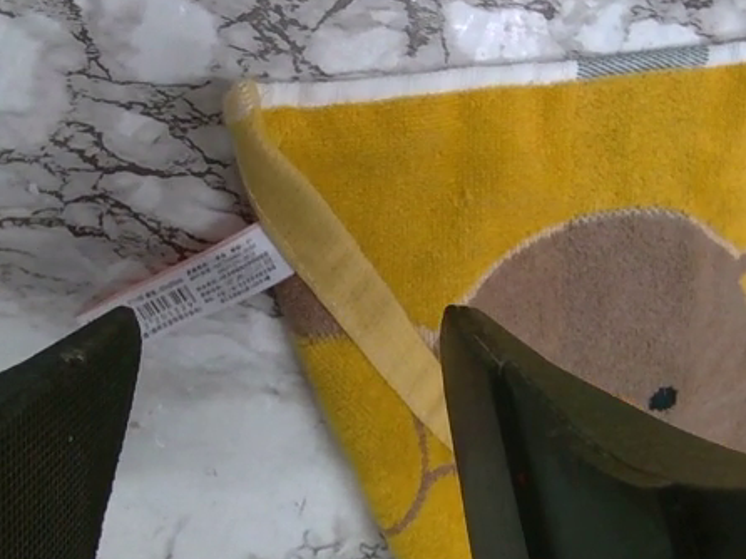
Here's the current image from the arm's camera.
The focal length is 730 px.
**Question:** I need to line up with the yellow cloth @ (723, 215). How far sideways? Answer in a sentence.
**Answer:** The arm's lateral step to align the jaws with the yellow cloth @ (723, 215) is 140 millimetres to the right.

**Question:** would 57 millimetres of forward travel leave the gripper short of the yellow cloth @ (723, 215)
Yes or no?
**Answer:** Yes.

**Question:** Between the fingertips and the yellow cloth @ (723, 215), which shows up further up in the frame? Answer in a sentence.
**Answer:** The yellow cloth @ (723, 215) is further up in the frame.

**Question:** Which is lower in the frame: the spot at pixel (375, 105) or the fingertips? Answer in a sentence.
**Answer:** The fingertips are lower in the frame.

